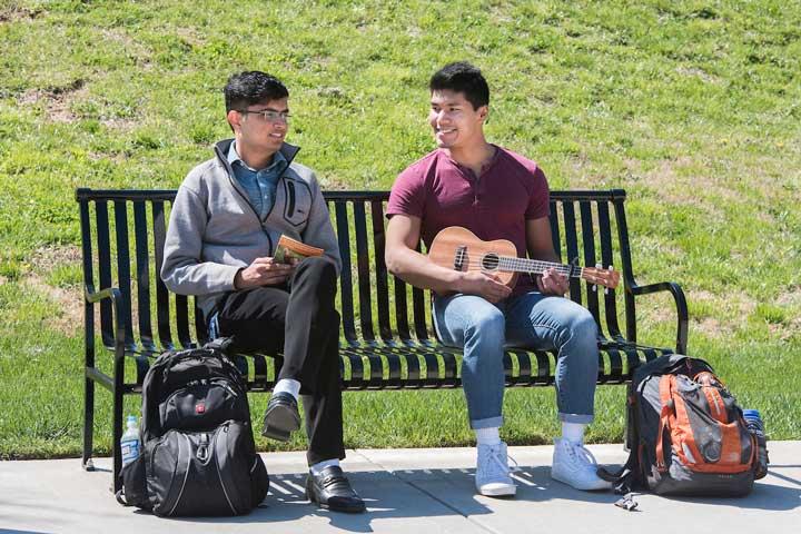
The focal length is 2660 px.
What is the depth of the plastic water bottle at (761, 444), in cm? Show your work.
Edge pixels: (751, 409), (763, 477)
Physical span ≈ 27.4 cm
Span in pixels = sqrt((763 - 751)^2 + (477 - 409)^2) = 69 px
Depth = focal length * physical span / span in pixels = 2660 * 27.4 / 69 = 1056.3 cm
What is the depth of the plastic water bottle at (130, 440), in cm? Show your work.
Edge pixels: (130, 414), (130, 463)
Physical span ≈ 17.9 cm
Span in pixels = 463 - 414 = 49 px
Depth = focal length * physical span / span in pixels = 2660 * 17.9 / 49 = 971.7 cm
